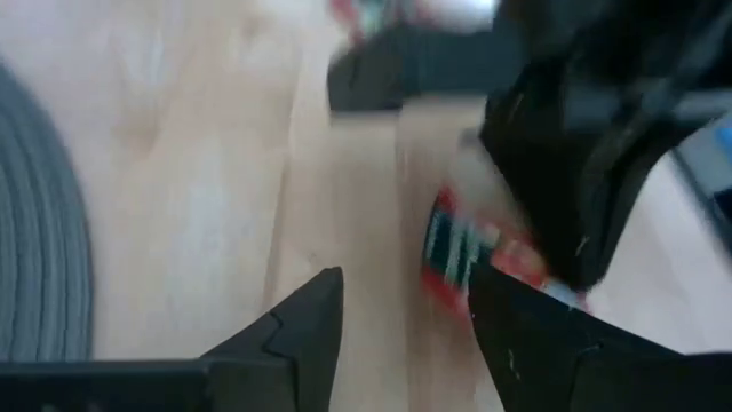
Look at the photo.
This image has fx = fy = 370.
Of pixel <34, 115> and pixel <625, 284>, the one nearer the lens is pixel <34, 115>.
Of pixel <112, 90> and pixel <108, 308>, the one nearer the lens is pixel <108, 308>.
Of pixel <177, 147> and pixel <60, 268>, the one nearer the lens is pixel <60, 268>.
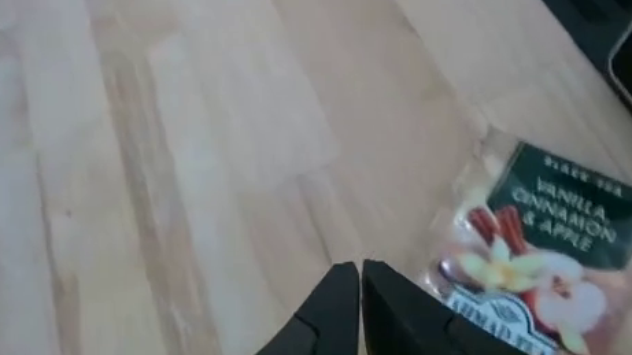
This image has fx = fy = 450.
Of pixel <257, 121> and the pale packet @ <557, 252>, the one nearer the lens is the pale packet @ <557, 252>.
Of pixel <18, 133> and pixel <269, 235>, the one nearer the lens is pixel <269, 235>.
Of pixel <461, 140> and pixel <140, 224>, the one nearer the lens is pixel <461, 140>.
